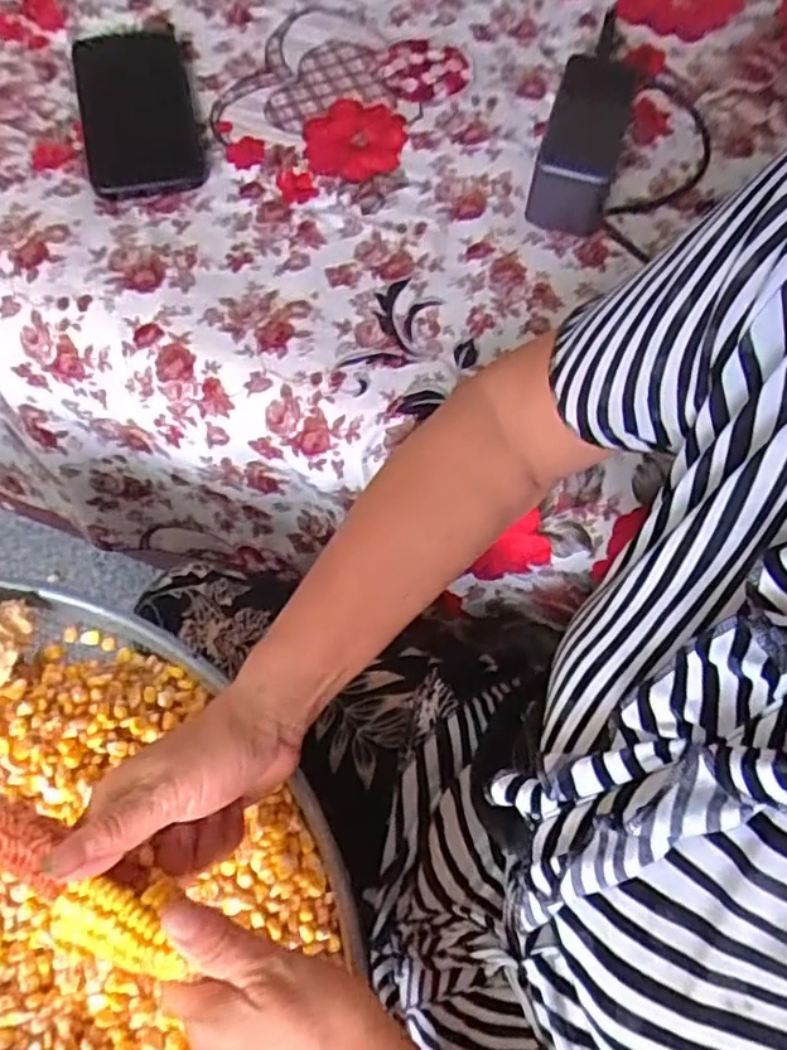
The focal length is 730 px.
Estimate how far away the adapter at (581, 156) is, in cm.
54.8
